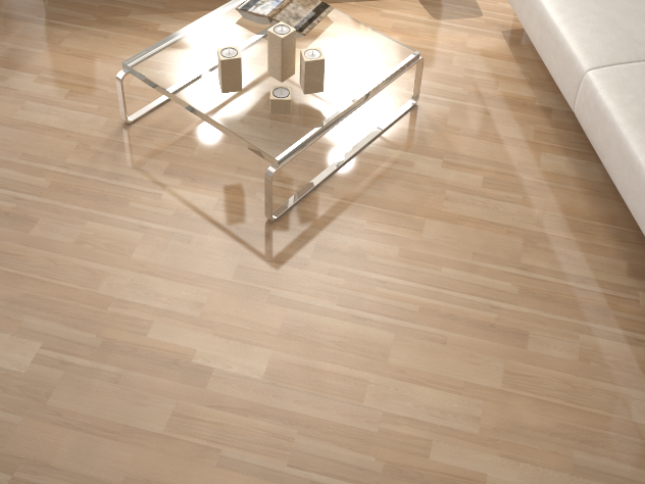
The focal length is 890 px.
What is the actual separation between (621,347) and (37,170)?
6.16 feet

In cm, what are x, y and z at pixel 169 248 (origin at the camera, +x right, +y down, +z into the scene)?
(-45, 1, 276)

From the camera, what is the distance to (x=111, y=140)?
3.06 metres

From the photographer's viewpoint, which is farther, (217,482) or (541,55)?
(541,55)

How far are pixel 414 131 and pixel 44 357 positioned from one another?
55.2 inches

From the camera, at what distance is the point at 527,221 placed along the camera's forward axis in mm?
2877

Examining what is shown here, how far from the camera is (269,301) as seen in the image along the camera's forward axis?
265 cm

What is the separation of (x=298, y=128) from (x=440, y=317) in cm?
71

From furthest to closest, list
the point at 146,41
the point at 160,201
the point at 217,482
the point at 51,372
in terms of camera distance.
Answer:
the point at 146,41
the point at 160,201
the point at 51,372
the point at 217,482

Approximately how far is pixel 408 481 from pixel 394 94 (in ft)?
4.80

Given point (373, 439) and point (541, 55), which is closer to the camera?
point (373, 439)

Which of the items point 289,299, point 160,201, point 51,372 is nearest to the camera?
point 51,372

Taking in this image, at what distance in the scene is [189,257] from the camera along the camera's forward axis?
2.74 meters

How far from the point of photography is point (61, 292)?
265 centimetres

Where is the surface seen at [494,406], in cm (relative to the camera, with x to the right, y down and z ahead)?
(45, 42, 245)

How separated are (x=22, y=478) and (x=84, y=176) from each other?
0.99 m

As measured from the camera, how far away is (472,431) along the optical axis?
7.88 feet

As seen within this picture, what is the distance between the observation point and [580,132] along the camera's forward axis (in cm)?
316

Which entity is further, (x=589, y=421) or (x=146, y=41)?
(x=146, y=41)

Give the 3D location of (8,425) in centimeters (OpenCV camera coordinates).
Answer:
(-77, 44, 239)

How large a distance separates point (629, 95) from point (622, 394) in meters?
0.89

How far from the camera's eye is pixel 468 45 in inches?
137

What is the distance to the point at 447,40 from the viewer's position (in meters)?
3.50
